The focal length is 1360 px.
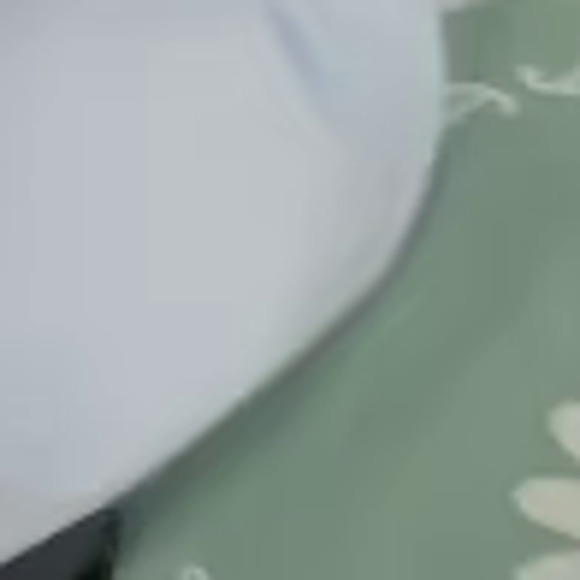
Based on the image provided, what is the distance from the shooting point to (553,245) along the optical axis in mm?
289

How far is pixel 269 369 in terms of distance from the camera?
12.37 inches

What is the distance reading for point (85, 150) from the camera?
0.993ft

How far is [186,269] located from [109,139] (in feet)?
0.111

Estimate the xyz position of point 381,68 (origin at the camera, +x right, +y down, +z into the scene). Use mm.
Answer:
(19, -46, 282)

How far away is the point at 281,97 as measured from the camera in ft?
0.948

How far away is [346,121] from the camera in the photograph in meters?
0.288

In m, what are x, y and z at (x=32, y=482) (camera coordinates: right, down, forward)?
(-0.064, 0.048, 0.339)

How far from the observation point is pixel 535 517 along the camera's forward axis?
315 millimetres

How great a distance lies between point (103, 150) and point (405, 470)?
10.1cm

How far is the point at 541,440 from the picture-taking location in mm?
307

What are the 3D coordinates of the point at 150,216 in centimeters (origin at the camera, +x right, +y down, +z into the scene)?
(-3.1, -1.7, 30.5)

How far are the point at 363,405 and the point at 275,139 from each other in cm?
6.6

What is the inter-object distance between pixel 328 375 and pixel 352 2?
8.6 centimetres

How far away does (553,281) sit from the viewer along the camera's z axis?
292 mm

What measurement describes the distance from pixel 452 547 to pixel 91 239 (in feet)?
0.366

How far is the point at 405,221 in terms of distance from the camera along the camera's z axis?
0.964 feet

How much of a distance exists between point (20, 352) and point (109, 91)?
0.228ft
